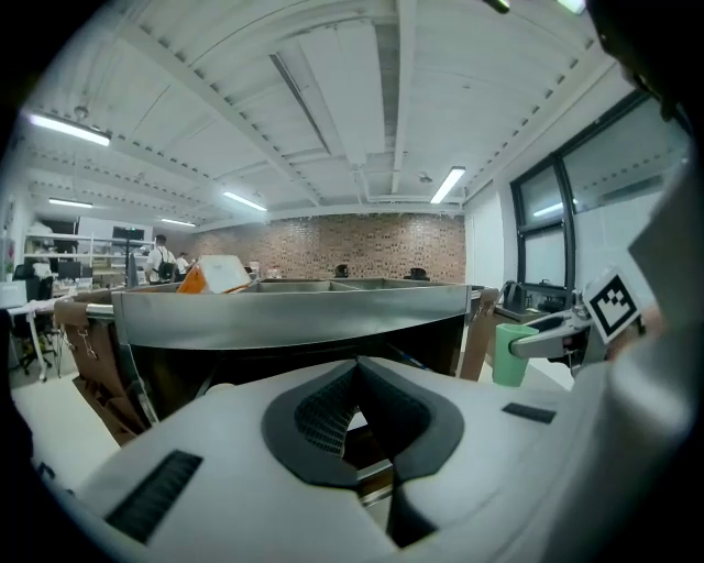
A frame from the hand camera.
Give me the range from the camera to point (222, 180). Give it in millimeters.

2473 mm.

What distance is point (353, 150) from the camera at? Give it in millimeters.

1664 mm, roughly.

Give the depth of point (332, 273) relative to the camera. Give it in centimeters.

About 383.0 cm.

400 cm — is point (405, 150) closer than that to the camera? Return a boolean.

true

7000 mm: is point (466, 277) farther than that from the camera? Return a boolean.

false

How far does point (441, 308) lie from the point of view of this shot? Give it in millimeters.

I'd say 352 mm.

